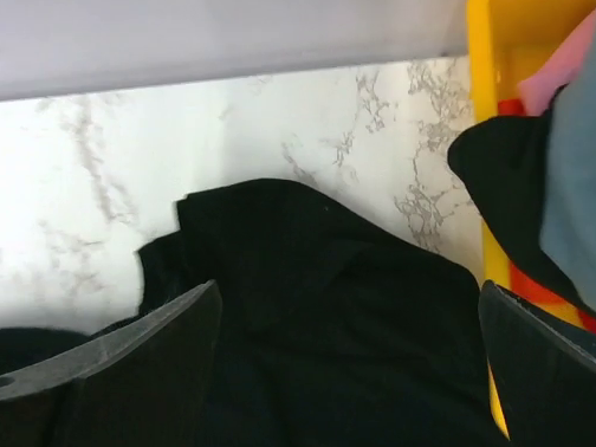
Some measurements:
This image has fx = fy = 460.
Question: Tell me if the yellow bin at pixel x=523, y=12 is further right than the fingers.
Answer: Yes.

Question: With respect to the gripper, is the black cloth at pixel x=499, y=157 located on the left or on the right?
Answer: right

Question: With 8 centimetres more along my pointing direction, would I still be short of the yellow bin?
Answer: Yes.

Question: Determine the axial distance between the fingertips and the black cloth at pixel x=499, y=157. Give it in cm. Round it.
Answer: 9

